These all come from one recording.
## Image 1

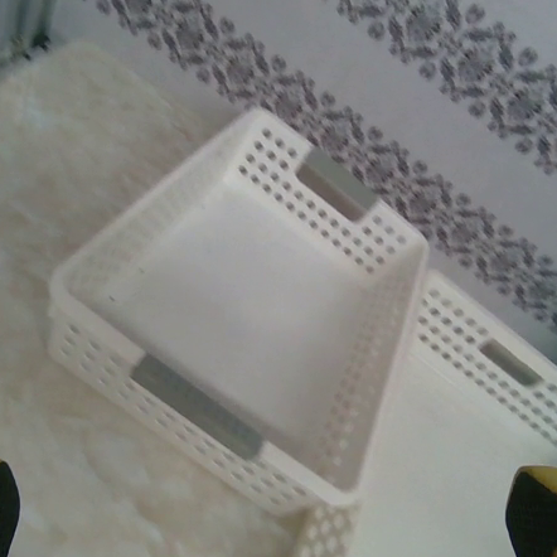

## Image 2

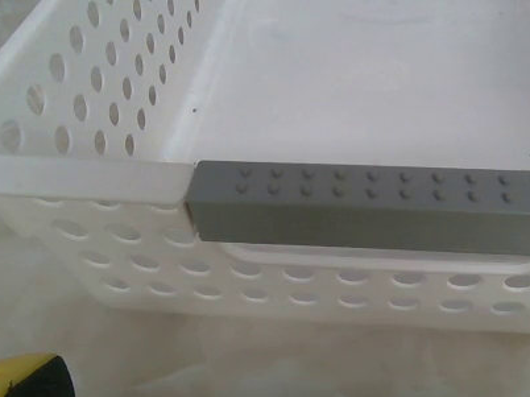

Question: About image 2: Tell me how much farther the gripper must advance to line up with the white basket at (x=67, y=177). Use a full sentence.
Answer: The approach-axis offset between the TCP and the white basket at (x=67, y=177) is 30mm.

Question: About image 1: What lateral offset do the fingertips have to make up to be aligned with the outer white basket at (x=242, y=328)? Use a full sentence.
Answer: In the left-right direction, the outer white basket at (x=242, y=328) is displaced from the claw by 15mm left.

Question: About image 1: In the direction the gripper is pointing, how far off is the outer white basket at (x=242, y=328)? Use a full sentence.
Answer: Depth-wise, along the approach, the outer white basket at (x=242, y=328) lies in front of the fingers by 292mm.

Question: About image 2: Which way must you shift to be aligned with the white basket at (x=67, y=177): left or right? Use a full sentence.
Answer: To center on the white basket at (x=67, y=177), the arm must translate left.

